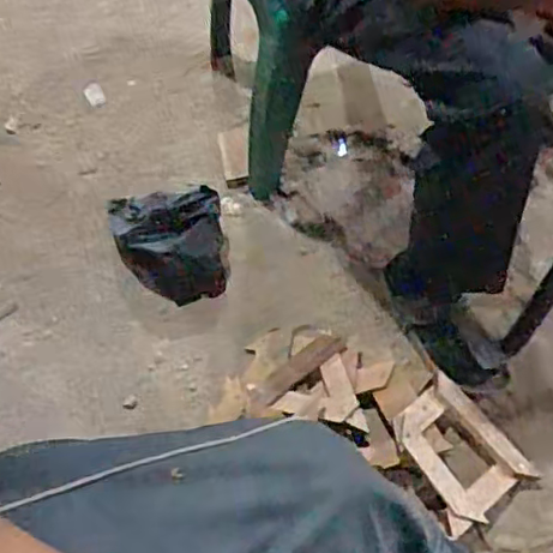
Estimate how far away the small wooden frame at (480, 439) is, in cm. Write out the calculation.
Endpoints: (393, 417), (490, 522)
Physical size ≈ 19.8 cm
Apparent size = √((490 − 393)² + (522 − 417)²) = 143 px
Focal length ≈ 730 px
Distance from the camera = focal length × physical size ÷ apparent size = 730 × 19.8 ÷ 143 = 101.1 cm
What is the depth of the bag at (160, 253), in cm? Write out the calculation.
Endpoints: (112, 239), (226, 239)
Physical size ≈ 19.2 cm
Apparent size = 226 − 112 = 114 px
Distance from the camera = focal length × physical size ÷ apparent size = 730 × 19.2 ÷ 114 = 122.9 cm
